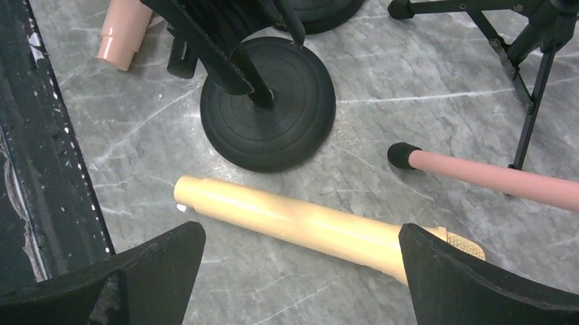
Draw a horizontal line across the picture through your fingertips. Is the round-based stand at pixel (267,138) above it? Yes.
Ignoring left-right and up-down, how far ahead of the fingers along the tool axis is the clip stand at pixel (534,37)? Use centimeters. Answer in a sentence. The clip stand at pixel (534,37) lies ahead of the gripper tips, along the gripper axis, by 13.4 centimeters.
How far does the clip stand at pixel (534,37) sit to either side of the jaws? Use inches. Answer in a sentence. The side offset from the fingertips to the clip stand at pixel (534,37) works out to 5.8 inches right.
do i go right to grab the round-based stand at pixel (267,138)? No.
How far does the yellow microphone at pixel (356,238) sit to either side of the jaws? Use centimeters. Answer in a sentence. Lining my fingers up with the yellow microphone at pixel (356,238) takes a sideways move of 3.7 centimeters right.
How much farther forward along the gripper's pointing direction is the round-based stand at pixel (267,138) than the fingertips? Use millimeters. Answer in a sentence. Projected onto the approach axis, the distance from the fingertips to the round-based stand at pixel (267,138) comes to 127 millimeters.
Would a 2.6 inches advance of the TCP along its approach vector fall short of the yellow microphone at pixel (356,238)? No.
